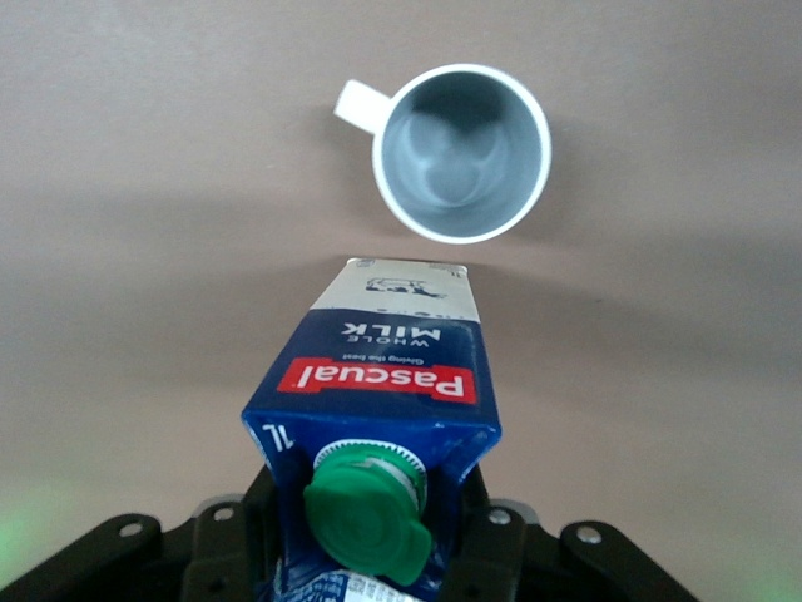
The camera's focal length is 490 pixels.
1. how far to strafe and how far to raise or lower to aim at the white cup
That's 4.6 centimeters right and 15.8 centimeters up.
2. Looking down the gripper's axis, how far ahead of the tips is the white cup?
About 16.3 centimeters.
3. How far away is the green round cap from the hand's fingertips?
It's 5.3 centimeters.
